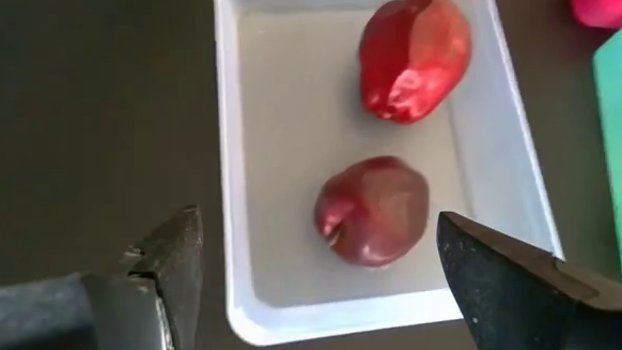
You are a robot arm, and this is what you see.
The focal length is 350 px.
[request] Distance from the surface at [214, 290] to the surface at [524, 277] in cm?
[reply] 22.0
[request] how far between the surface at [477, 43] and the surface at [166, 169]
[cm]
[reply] 25.2
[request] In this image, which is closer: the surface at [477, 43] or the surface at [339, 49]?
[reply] surface at [477, 43]
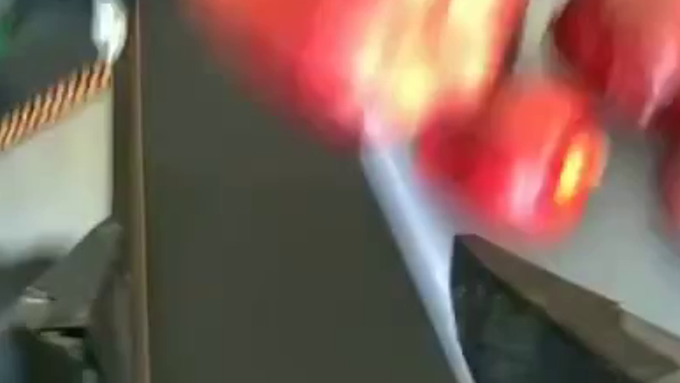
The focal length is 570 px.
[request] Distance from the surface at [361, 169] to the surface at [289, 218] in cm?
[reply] 6.3
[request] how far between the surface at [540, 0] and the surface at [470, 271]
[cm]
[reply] 34.2
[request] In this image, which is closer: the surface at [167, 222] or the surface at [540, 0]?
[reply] surface at [540, 0]
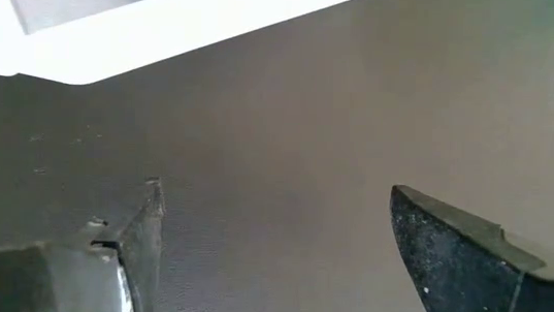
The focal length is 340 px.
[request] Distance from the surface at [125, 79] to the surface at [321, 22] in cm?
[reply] 10.7
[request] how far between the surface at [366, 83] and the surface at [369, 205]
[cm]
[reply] 6.7
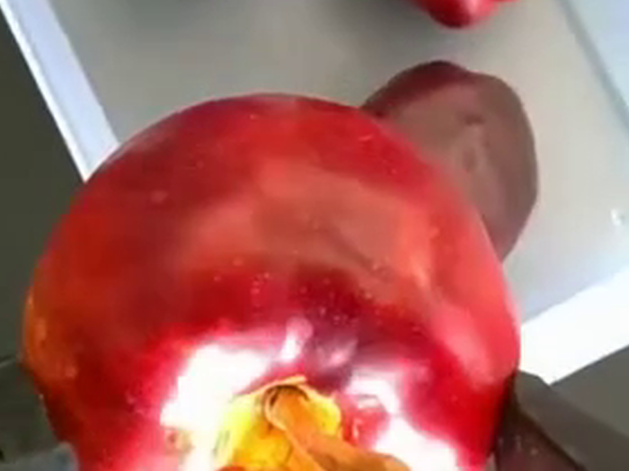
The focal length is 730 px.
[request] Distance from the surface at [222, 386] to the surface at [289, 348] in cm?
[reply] 0.9
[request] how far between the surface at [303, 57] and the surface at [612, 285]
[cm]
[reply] 14.4
